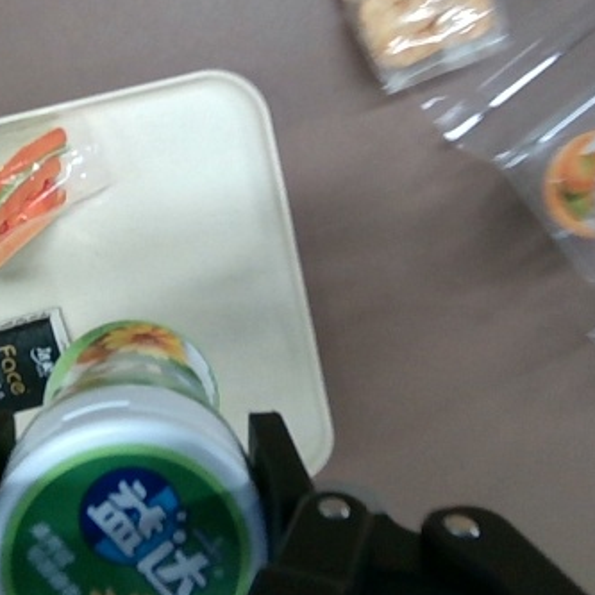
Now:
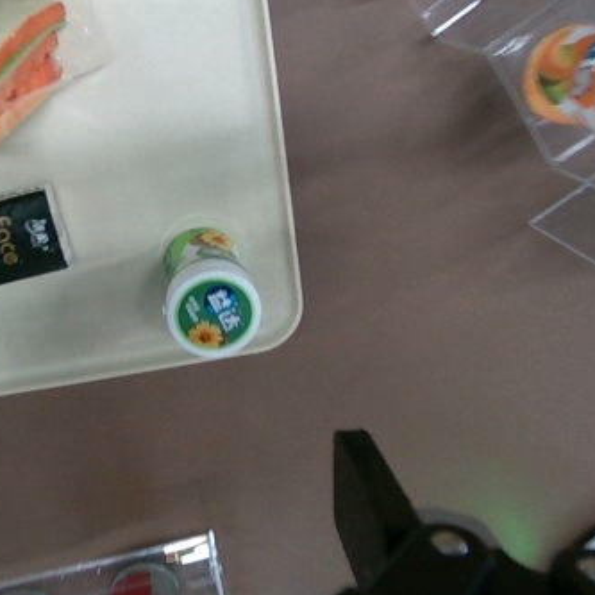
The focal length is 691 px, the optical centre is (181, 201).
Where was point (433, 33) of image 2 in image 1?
[449, 138]
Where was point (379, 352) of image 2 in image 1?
[426, 484]
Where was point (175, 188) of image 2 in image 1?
[187, 309]
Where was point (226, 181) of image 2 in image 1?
[240, 300]
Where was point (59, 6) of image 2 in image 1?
[59, 132]
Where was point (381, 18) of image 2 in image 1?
[395, 124]
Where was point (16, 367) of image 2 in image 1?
hidden
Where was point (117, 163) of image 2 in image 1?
[125, 285]
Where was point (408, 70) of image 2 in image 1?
[430, 176]
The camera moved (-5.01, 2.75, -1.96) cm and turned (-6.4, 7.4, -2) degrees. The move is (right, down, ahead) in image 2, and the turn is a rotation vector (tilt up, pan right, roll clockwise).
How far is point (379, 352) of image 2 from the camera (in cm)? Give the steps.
In image 1: (426, 484)
Lens distortion: small
Corrected for the turn = (426, 484) rotated by (6.4, -7.4, 2) degrees = (314, 396)
Parallax in x = 314 - 379 = -65 px
Pixels from centre = 314 - 181 = 133 px
Depth = (focal length * move right - pixels from centre * move ahead) / parallax = (691 * (-5.01) - 133 * (-1.96)) / (-65) = (-3461.91 - (-260.68)) / (-65) = -3201.23 / (-65) = 49.2 cm
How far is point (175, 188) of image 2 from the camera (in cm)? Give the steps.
In image 1: (187, 309)
Lens distortion: small
Corrected for the turn = (187, 309) rotated by (6.4, -7.4, 2) degrees = (95, 230)
Parallax in x = 95 - 175 = -80 px
Pixels from centre = 95 - 181 = -86 px
Depth = (focal length * move right - pixels from centre * move ahead) / parallax = (691 * (-5.01) - (-86) * (-1.96)) / (-80) = (-3461.91 - 168.56) / (-80) = -3630.47 / (-80) = 45.4 cm
